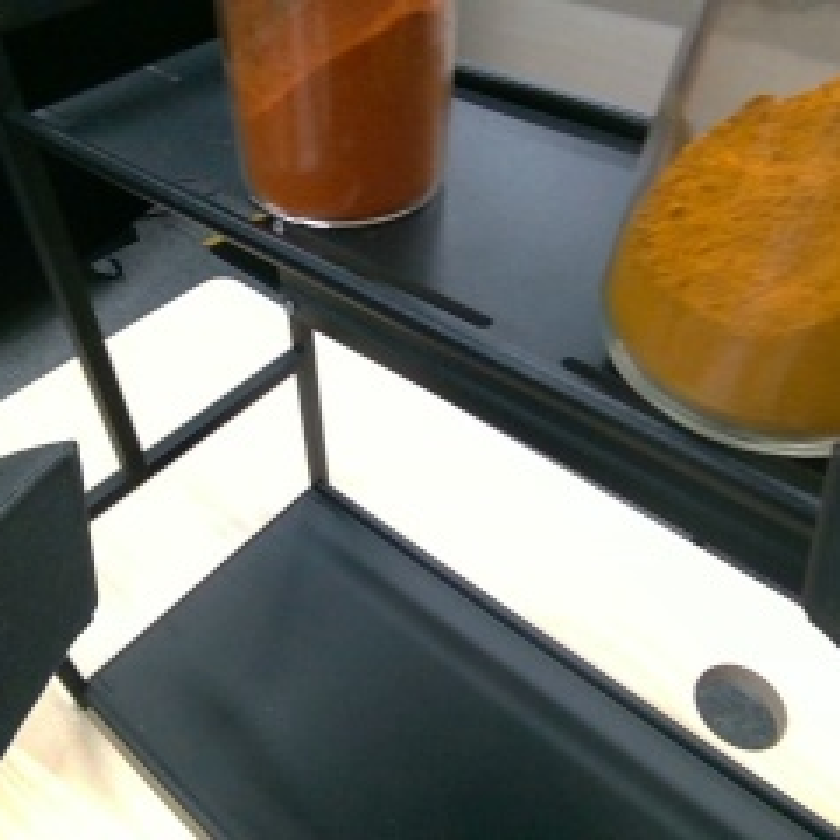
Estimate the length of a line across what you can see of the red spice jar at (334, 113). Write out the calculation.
Physical size ≈ 5.5 cm
Endpoints: (236, 113), (446, 113)
Size in pixels = 446 - 236 = 210 px
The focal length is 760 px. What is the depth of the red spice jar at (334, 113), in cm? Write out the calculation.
Depth = focal length * physical size / size in pixels = 760 * 5.5 / 210 = 19.9 cm
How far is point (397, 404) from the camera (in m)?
0.56
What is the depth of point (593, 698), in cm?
39.6
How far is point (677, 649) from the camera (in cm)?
42.0
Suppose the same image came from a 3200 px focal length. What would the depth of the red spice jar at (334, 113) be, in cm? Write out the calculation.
Depth = focal length * physical size / size in pixels = 3200 * 5.5 / 210 = 83.8 cm
